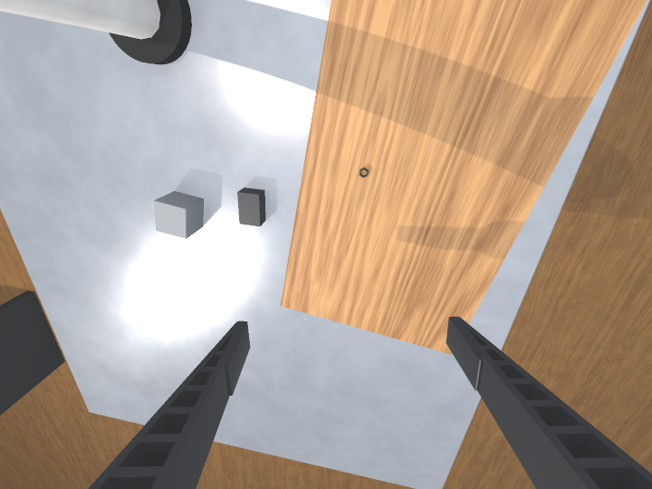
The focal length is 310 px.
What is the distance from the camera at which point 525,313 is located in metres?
1.354

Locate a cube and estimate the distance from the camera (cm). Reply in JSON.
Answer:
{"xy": [178, 214], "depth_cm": 37.5}

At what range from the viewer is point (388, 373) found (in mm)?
482

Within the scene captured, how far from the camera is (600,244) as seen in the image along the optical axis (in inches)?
46.17

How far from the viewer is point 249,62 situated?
1.071 ft

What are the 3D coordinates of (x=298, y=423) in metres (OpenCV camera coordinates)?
(-0.051, 0.333, 0.578)

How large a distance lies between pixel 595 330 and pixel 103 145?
5.851ft

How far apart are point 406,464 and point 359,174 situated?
1.782ft

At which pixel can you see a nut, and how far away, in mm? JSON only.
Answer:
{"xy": [366, 170], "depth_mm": 348}

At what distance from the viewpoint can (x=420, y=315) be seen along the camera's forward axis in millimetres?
425

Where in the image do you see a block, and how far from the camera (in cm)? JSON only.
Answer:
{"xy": [252, 206], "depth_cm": 37.7}

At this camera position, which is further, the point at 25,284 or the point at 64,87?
the point at 25,284

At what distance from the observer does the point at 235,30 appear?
316 millimetres

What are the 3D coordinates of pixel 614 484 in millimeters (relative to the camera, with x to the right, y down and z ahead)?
(79, 66, 85)

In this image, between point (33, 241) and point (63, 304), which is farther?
point (63, 304)

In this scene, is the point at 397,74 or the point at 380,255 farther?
the point at 380,255

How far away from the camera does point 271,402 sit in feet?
1.855

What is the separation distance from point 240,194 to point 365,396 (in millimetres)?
381

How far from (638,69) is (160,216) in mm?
1363

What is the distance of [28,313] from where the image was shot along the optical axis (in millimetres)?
1862
